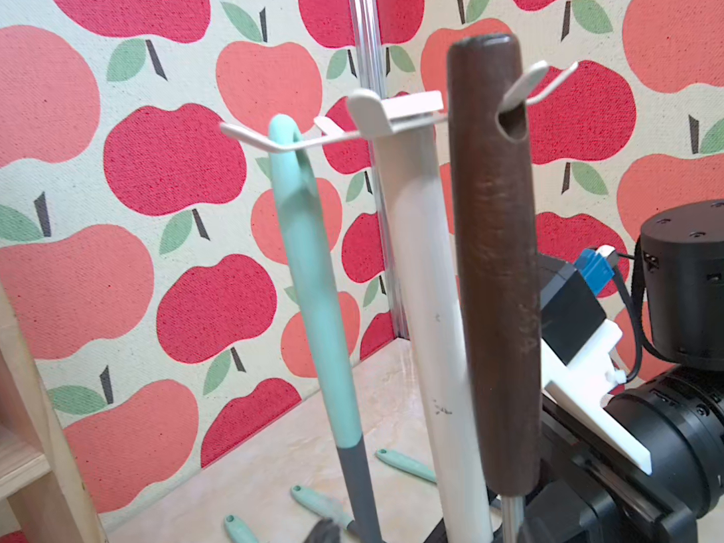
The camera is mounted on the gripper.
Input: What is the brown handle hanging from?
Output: A hook on the white stand
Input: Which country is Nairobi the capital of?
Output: Nairobi is the capital of Kenya.
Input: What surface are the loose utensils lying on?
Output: A pale, marbled tabletop
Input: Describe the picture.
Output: A mint-green handled utensil and a brown-handled one hang from a white stand on a pale surface, with more mint-green handles lying below, black robotic equipment to the right and apple-patterned walls behind.
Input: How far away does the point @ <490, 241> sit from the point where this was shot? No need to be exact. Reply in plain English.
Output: It's about 9 centimetres away.
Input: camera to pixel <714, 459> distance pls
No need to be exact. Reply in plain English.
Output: Looks like 17 centimetres.
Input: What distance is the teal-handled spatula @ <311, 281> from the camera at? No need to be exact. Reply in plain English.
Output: Maybe 14 centimetres.
